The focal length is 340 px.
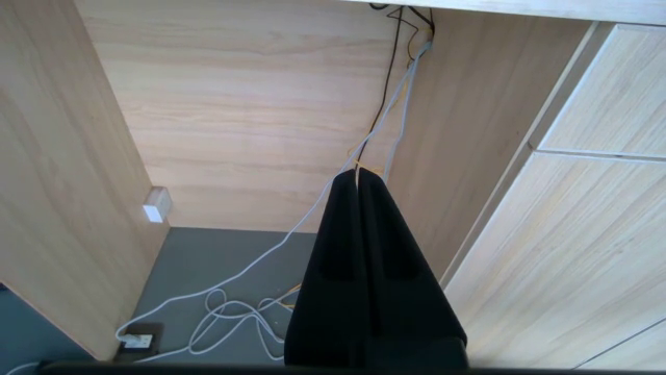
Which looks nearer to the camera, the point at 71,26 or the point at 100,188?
the point at 71,26

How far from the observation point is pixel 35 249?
657 millimetres

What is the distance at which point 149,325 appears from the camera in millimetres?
980

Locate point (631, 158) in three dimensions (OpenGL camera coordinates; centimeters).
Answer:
(31.5, 4.0, -36.6)

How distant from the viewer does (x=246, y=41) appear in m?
0.73

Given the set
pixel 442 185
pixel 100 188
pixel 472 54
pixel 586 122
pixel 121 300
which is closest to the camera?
pixel 586 122

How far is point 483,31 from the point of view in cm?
46.9

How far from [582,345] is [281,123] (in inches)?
33.35

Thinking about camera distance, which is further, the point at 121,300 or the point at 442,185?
the point at 121,300

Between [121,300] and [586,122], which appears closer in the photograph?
[586,122]

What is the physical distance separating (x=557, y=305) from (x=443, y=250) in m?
0.24

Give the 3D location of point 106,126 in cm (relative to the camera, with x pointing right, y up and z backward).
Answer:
(-52.7, 16.4, -81.2)

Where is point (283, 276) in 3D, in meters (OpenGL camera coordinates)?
(-0.151, -0.250, -1.084)

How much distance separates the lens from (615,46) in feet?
0.92

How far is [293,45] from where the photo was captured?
28.80 inches

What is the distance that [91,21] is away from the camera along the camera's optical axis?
71.0 centimetres

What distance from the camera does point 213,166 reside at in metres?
0.98

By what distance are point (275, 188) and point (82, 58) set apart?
542 mm

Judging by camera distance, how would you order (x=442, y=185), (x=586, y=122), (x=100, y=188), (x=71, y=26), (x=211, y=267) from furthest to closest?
1. (x=211, y=267)
2. (x=100, y=188)
3. (x=71, y=26)
4. (x=442, y=185)
5. (x=586, y=122)

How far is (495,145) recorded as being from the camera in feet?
1.38

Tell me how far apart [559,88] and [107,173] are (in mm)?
905

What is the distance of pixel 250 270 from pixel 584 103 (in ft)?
3.18

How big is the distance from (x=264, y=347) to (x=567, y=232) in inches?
31.10
